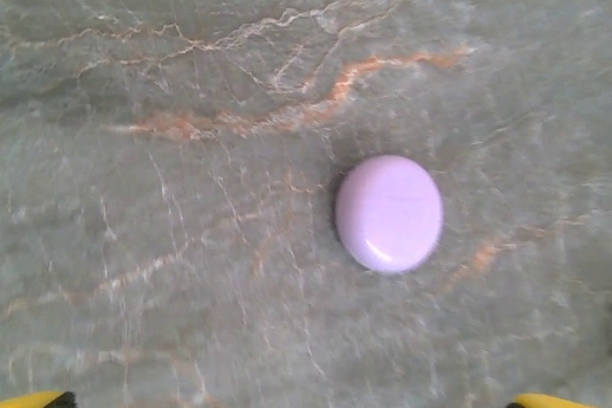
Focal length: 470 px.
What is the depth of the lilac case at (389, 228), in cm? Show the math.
Actual size ≈ 4.8 cm
Edge pixels: (389, 155), (389, 272)
Apparent size = 272 - 155 = 117 px
Depth = focal length * actual size / apparent size = 470 * 4.8 / 117 = 19.3 cm
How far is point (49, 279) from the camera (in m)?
0.15
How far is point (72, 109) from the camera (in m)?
0.15
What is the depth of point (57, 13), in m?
0.15
